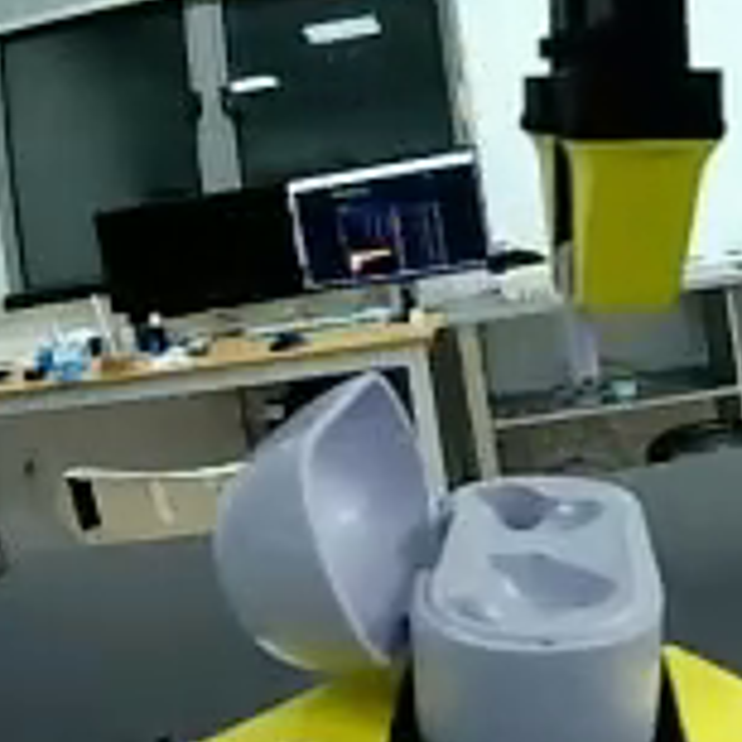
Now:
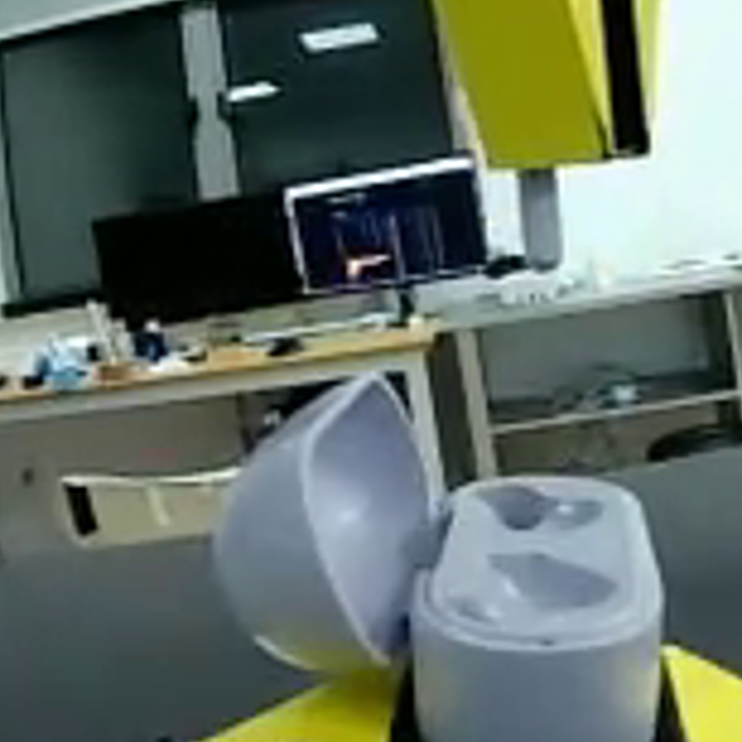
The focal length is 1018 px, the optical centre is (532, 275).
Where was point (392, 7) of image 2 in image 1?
[395, 0]
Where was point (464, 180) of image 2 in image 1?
[467, 175]
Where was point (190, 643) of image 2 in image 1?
[192, 642]
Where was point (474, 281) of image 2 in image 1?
[476, 276]
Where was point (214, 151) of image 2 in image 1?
[217, 145]
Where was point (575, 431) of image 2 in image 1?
[576, 426]
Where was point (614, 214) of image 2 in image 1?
hidden
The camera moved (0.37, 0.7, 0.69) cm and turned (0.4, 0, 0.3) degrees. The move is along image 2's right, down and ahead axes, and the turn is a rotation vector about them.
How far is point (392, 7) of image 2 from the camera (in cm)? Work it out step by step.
Match in image 1: (395, 0)
Lens distortion: too large to triangulate
Estimated depth ≈ 307.8 cm
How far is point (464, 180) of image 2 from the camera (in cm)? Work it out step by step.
Match in image 1: (467, 175)
Lens distortion: small
Corrected for the turn = (467, 175) rotated by (-0.4, 0, -0.3) degrees = (467, 183)
Disparity in x = 467 - 464 = 3 px, too small to triangulate
Estimated depth ≈ 269.5 cm
